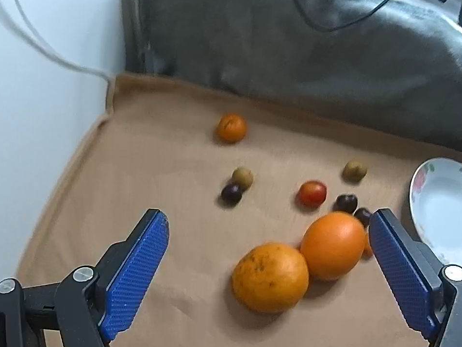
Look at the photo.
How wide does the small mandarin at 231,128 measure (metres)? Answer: 0.037
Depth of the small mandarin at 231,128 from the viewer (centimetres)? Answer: 36.6
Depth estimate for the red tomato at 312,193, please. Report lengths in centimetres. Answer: 33.3
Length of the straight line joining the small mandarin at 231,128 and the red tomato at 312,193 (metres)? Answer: 0.126
